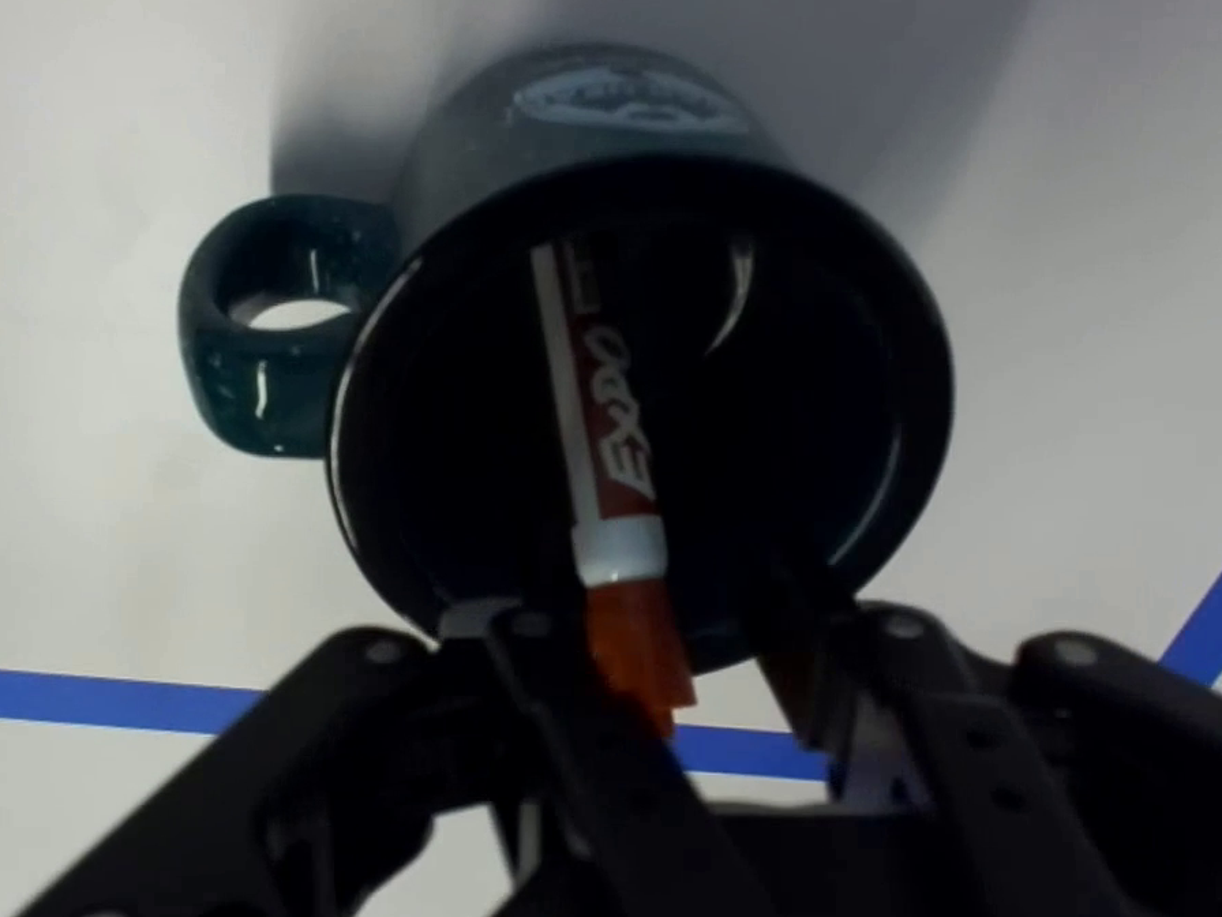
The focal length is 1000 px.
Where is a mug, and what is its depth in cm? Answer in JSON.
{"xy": [589, 143], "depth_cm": 15.1}
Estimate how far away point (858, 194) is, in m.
0.233
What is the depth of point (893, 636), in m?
0.124
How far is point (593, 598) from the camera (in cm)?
18.3
